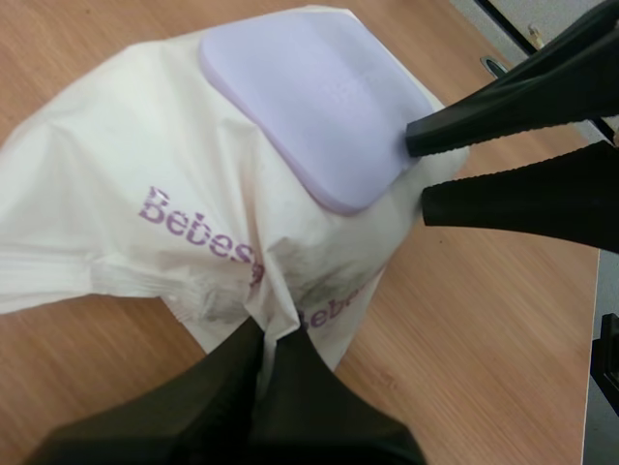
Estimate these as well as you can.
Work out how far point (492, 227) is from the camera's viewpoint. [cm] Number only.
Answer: 13.1
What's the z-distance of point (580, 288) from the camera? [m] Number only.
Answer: 0.334
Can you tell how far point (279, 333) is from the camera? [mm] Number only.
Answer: 109
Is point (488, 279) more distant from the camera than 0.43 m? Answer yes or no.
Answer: no
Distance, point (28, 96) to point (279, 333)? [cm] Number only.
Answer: 16.5
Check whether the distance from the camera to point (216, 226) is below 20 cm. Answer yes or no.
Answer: yes
